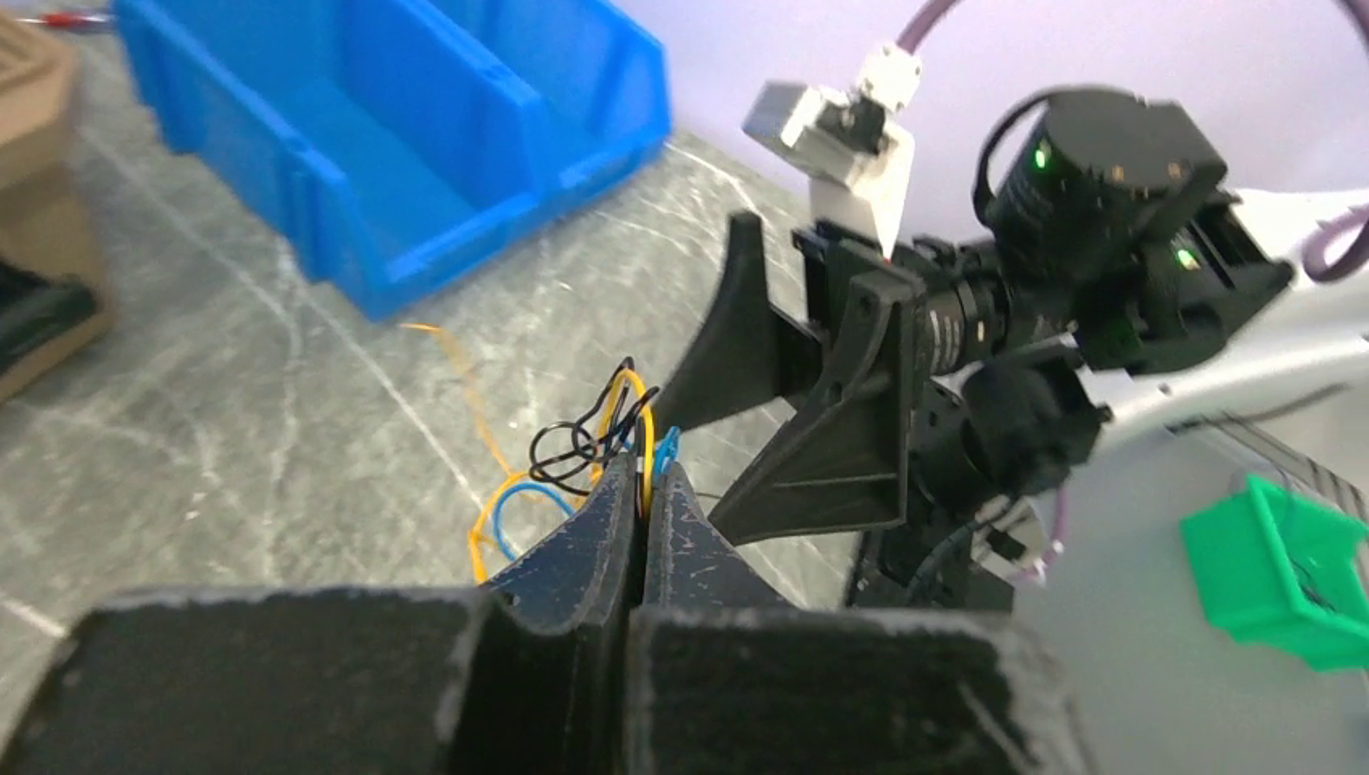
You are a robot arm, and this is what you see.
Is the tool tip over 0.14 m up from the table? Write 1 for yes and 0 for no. 1
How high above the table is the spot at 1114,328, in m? 0.247 m
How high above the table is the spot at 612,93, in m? 0.053 m
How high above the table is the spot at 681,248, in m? 0.000 m
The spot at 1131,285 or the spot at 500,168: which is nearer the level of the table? The spot at 500,168
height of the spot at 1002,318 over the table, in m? 0.237 m
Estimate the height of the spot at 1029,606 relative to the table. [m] 0.000 m
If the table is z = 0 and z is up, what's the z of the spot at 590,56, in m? 0.069 m
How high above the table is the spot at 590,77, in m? 0.052 m
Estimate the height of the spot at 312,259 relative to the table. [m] 0.028 m
